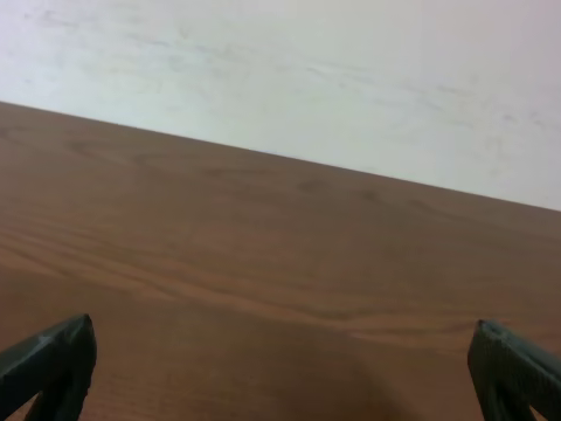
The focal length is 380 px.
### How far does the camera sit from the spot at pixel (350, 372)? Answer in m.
0.29

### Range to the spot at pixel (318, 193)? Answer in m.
0.52

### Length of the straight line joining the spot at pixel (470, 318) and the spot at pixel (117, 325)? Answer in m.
0.31

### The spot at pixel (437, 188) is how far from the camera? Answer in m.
0.60

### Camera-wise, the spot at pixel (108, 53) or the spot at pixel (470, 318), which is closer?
spot at pixel (470, 318)

